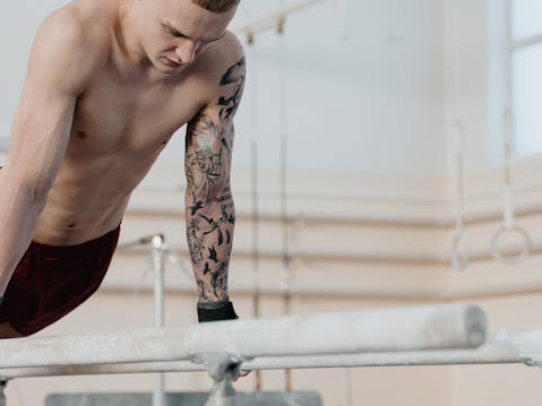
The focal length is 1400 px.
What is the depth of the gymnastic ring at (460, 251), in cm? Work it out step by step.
Endpoints: (460, 229), (460, 269)
Real size ≈ 24.2 cm
Apparent size = 269 − 229 = 40 px
Depth = focal length × real size / apparent size = 1400 × 24.2 / 40 = 847.0 cm
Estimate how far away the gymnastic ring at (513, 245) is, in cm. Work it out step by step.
Endpoints: (490, 243), (531, 243)
Real size ≈ 27.3 cm
Apparent size = 531 − 490 = 41 px
Depth = focal length × real size / apparent size = 1400 × 27.3 / 41 = 932.2 cm
